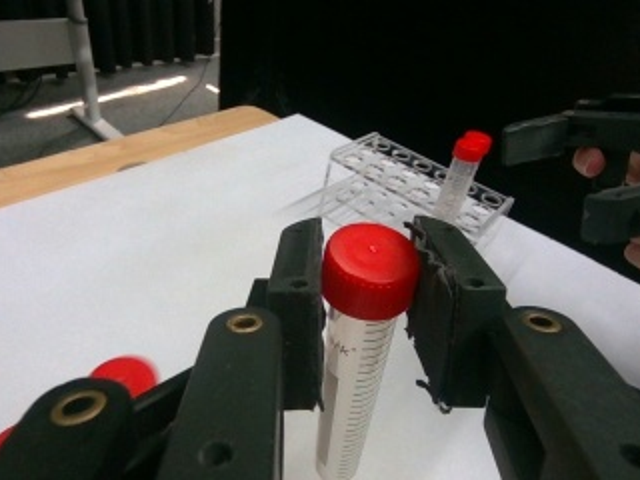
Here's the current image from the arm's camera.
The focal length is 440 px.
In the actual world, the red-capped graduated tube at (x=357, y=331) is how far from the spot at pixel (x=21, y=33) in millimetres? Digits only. 1804
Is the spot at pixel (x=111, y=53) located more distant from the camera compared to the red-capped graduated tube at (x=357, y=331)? Yes
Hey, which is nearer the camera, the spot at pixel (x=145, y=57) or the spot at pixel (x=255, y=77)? spot at pixel (x=255, y=77)
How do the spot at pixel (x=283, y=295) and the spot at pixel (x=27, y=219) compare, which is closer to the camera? spot at pixel (x=283, y=295)
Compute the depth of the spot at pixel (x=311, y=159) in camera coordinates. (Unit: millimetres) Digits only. 535
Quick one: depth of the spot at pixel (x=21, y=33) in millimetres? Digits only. 1431
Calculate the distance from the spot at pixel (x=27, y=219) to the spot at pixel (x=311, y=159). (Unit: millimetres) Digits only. 301
